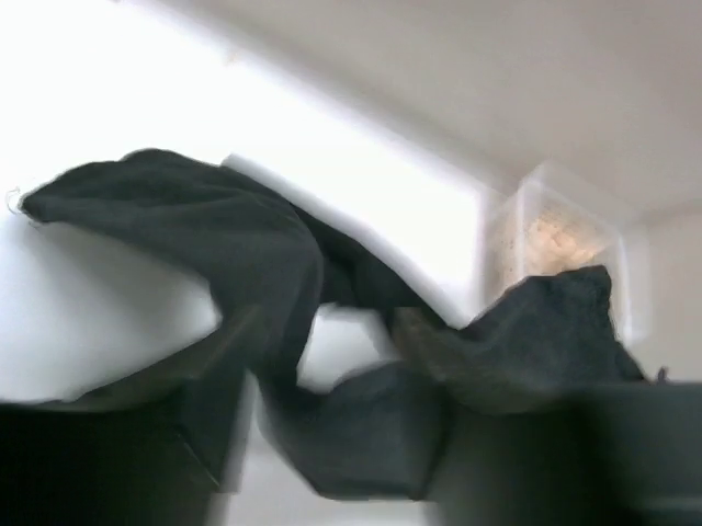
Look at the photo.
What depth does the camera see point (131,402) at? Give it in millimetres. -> 67 millimetres
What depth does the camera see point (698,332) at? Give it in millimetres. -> 783 millimetres
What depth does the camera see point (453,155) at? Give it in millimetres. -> 770 millimetres
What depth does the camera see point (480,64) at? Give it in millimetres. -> 611 millimetres
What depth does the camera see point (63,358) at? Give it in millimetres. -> 435 millimetres
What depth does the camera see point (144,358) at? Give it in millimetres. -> 472 millimetres
